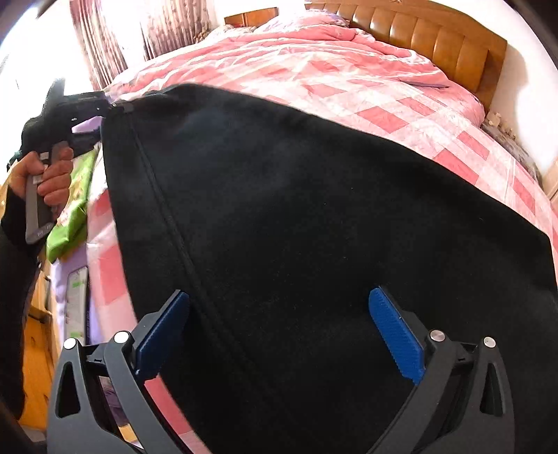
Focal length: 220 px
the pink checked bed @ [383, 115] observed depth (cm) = 24.3
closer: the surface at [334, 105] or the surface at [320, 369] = surface at [320, 369]
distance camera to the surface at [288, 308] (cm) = 11.7
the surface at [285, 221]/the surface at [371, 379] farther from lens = surface at [285, 221]
